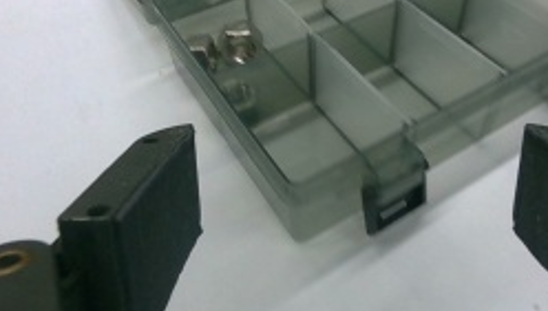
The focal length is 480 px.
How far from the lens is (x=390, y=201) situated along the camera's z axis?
0.169 metres

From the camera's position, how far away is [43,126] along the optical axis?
9.21 inches

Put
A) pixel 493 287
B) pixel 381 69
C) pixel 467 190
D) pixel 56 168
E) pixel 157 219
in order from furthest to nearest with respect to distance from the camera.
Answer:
pixel 381 69, pixel 56 168, pixel 467 190, pixel 493 287, pixel 157 219

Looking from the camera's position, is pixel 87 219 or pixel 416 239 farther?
pixel 416 239

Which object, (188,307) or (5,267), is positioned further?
(188,307)

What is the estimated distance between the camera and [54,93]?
0.815ft

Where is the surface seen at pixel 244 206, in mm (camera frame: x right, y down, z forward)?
(-11, 20, 198)

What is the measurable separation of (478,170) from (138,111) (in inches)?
6.26

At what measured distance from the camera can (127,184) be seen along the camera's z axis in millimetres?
78

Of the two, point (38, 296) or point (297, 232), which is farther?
point (297, 232)

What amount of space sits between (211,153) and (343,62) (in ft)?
0.237

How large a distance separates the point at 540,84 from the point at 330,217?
0.361ft

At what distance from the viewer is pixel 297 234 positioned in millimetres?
178

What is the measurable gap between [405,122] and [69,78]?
17.8 centimetres

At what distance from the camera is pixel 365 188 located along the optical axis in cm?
16.4

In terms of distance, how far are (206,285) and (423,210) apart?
8.7cm

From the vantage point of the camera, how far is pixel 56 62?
26.4 centimetres

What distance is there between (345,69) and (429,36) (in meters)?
0.048

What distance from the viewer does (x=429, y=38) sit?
204 millimetres

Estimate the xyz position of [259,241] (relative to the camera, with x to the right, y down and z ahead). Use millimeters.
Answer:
(-5, 33, 187)

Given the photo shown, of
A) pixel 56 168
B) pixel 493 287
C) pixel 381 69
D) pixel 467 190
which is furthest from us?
pixel 381 69

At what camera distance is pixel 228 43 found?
0.803ft

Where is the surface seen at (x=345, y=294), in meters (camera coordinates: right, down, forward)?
(0.026, 0.049, 0.171)
